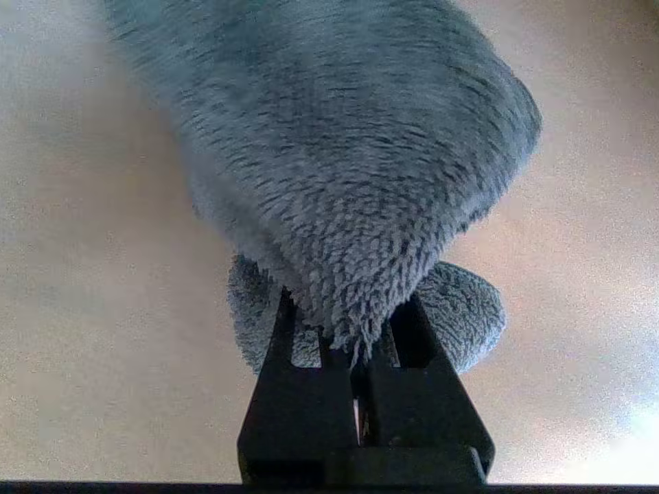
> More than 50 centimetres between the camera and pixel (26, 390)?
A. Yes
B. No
B. No
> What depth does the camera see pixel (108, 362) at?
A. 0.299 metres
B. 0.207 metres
B. 0.207 metres
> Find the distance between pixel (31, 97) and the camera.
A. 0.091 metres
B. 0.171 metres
B. 0.171 metres
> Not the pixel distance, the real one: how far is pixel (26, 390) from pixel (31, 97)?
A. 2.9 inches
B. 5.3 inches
B. 5.3 inches
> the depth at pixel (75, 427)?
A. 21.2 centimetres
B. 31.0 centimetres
A. 21.2 centimetres
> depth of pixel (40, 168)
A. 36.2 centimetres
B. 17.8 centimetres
B. 17.8 centimetres
